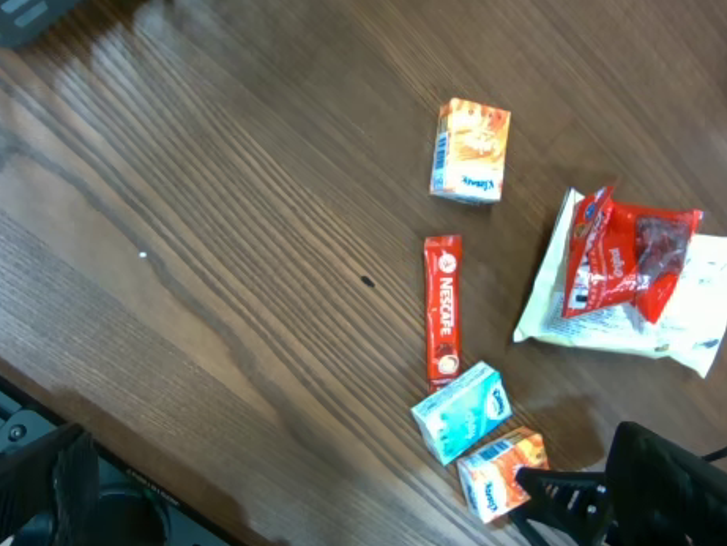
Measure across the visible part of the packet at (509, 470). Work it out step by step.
Physical span ≈ 7.5 cm
Opposite edges: (465, 493), (544, 454)
Apparent span = √((544 − 465)² + (493 − 454)²) = 88 px
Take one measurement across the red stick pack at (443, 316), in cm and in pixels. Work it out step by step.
Physical span ≈ 12.2 cm
Opposite edges: (443, 237), (443, 385)
Apparent span = 385 − 237 = 148 px
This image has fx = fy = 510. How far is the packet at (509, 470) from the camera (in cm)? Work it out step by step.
Depth = focal length × physical span ÷ apparent span = 510 × 7.5 ÷ 88 = 43.5 cm
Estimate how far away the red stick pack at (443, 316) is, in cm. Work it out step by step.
Depth = focal length × physical span ÷ apparent span = 510 × 12.2 ÷ 148 = 42.0 cm
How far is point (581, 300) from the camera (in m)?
0.386
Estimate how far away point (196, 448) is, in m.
0.375
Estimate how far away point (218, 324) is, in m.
0.375
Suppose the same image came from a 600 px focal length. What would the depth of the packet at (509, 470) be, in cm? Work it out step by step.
Depth = focal length × physical span ÷ apparent span = 600 × 7.5 ÷ 88 = 51.1 cm
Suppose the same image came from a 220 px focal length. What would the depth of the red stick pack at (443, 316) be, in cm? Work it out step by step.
Depth = focal length × physical span ÷ apparent span = 220 × 12.2 ÷ 148 = 18.1 cm
